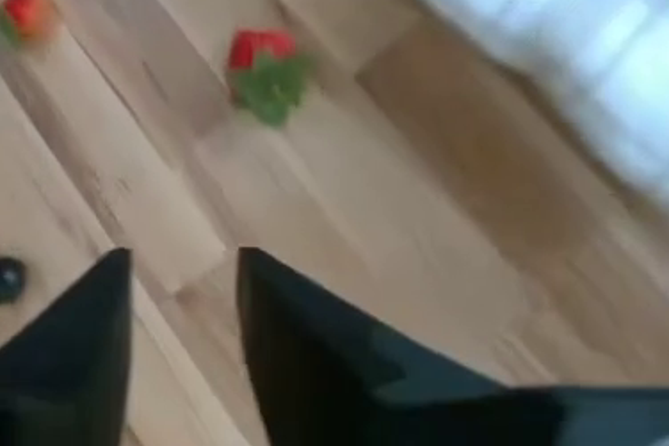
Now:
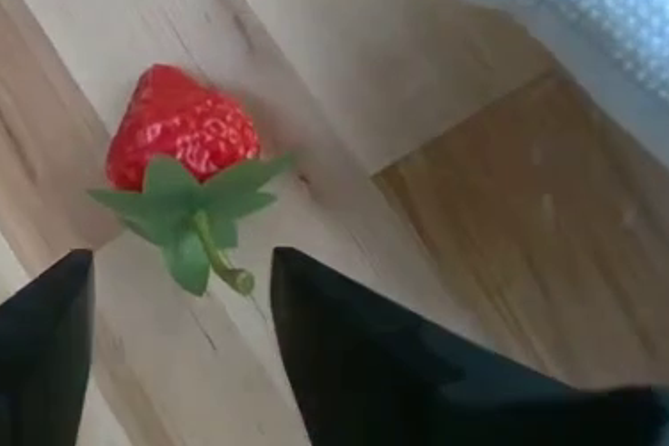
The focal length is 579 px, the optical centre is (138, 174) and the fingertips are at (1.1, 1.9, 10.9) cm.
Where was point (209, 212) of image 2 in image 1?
[280, 84]
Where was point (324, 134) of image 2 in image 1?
[326, 57]
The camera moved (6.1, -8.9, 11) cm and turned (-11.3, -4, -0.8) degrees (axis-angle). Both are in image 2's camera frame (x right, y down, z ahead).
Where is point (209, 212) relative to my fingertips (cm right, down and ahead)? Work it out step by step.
Same point in image 1: (280, 84)
Lens distortion: small
Corrected for the turn = (280, 84) rotated by (11.3, 4, 0.8) degrees = (335, -39)
Disparity in y = -39 − 212 = -251 px
Pixels from centre = -39 − 174 = -213 px
Depth = (focal length × move down − pixels from centre × move ahead) / disparity = (579 × (-8.9) − (-213) × 11) / (-251) = (-5153.1 − (-2343)) / (-251) = -2810.1 / (-251) = 11.2 cm
Right of the camera = (x − centre x) × depth / focal length = (209 − 138) × 11.2 / 579 = 1.4 cm
Down from the camera = (y − centre y) × depth / focal length = (212 − 174) × 11.2 / 579 = 0.7 cm
Offset = (right, down, depth) − fingertips = (1.4, 0.7, 11.2) − (1.1, 1.9, 10.9) = (0.3, -1.2, 0.3) cm
Is that point where the fingertips would close? maybe
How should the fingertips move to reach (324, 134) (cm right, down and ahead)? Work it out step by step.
Same point in image 1: (326, 57)
Lens distortion: small
Corrected for the turn = (326, 57) rotated by (11.3, 4, 0.8) degrees = (388, -70)
Disparity in y = -70 − 134 = -204 px
Pixels from centre = -70 − 174 = -244 px
Depth = (focal length × move down − pixels from centre × move ahead) / disparity = (579 × (-8.9) − (-244) × 11) / (-204) = (-5153.1 − (-2684)) / (-204) = -2469.1 / (-204) = 12.1 cm
Right of the camera = (x − centre x) × depth / focal length = (324 − 138) × 12.1 / 579 = 3.9 cm
Down from the camera = (y − centre y) × depth / focal length = (134 − 174) × 12.1 / 579 = -0.8 cm
Offset = (right, down, depth) − fingertips = (3.9, -0.8, 12.1) − (1.1, 1.9, 10.9) = (2.8, -2.7, 1.2) cm
Is that point where the fingertips would close? no
